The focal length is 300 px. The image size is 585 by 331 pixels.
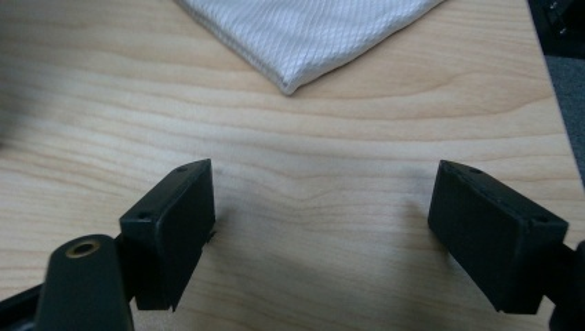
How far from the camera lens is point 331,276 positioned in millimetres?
95

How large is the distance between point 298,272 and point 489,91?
11.0cm

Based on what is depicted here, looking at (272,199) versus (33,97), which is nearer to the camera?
(272,199)

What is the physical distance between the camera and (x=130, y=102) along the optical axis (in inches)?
5.05

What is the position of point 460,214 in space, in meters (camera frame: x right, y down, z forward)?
(0.043, 0.013, 0.077)

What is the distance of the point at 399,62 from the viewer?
137 millimetres

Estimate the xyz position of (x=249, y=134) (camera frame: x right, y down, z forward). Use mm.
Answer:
(-17, -12, 120)

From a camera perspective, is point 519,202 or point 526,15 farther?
point 526,15

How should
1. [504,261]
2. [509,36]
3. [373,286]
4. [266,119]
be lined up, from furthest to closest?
[509,36]
[266,119]
[373,286]
[504,261]

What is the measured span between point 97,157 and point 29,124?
0.037m

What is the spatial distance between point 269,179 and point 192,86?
0.058 meters

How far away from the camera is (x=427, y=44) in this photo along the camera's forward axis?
14.2 cm

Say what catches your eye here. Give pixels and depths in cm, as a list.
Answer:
- folded white cloth [304,35]: 13.4 cm

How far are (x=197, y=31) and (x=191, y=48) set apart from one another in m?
0.012

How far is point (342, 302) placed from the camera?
3.58 inches

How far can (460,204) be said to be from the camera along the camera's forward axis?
0.077 meters

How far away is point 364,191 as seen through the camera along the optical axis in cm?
10.8

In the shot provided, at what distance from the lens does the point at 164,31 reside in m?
0.149
